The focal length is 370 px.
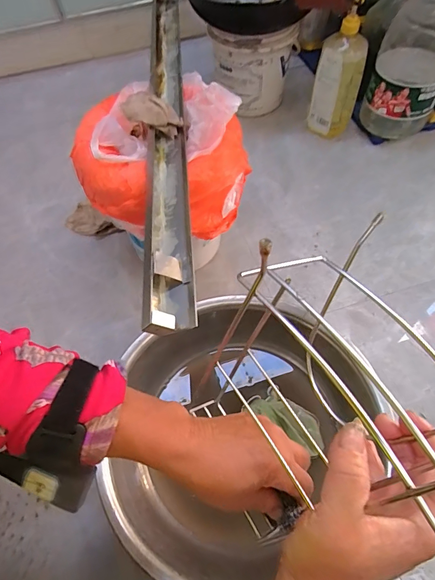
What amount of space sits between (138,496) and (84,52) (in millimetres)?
1260

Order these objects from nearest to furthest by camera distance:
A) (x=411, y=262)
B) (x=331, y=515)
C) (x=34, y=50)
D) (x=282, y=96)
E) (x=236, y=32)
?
1. (x=331, y=515)
2. (x=411, y=262)
3. (x=236, y=32)
4. (x=282, y=96)
5. (x=34, y=50)

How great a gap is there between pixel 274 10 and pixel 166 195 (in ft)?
1.738

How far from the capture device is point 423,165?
88.7 cm

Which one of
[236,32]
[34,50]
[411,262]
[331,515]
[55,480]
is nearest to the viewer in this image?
[331,515]

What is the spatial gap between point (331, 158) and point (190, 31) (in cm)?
69.4

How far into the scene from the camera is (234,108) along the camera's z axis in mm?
566

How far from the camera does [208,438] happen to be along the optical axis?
27.5cm

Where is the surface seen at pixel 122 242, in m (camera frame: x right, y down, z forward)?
(-0.204, -0.102, 0.785)

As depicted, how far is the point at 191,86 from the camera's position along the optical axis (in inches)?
23.47

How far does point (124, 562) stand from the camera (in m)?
0.493

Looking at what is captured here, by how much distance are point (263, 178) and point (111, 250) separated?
1.272 feet

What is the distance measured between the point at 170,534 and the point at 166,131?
55.2 centimetres

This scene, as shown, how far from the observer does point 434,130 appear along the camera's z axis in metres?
0.952

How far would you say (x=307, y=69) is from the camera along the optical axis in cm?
114.5

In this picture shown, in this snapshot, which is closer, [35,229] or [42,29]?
[35,229]

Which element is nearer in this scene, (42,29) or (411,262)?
(411,262)

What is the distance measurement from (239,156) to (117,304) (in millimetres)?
353

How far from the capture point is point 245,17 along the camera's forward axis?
0.770 metres

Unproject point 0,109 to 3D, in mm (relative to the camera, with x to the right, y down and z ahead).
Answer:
(-643, -532, 1083)

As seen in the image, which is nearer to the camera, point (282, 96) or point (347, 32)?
point (347, 32)

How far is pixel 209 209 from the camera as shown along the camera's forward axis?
55.4 centimetres

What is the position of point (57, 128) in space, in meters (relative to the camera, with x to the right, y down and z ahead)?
(-0.426, -0.428, 0.975)
